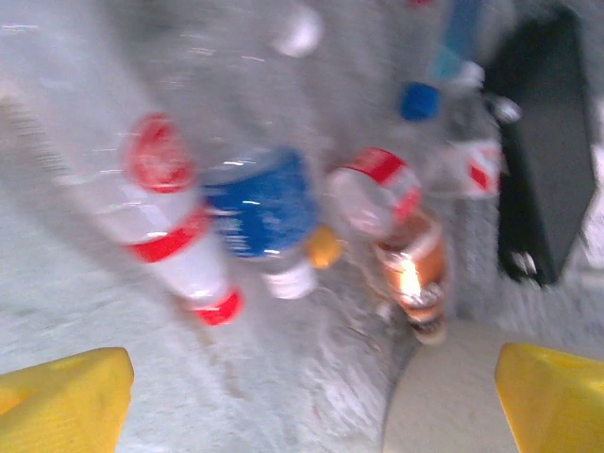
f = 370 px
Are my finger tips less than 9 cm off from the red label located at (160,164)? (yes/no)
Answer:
no
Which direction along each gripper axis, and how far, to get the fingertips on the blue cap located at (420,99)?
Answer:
9.1 cm to the right, then 3.5 cm up, then 25.5 cm forward
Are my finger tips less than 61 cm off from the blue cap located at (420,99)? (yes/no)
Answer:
yes
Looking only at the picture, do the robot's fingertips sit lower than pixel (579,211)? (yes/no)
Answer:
yes
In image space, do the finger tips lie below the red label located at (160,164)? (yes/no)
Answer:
yes
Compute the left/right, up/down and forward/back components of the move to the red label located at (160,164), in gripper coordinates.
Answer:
6.9 cm to the left, then 2.4 cm up, then 9.6 cm forward
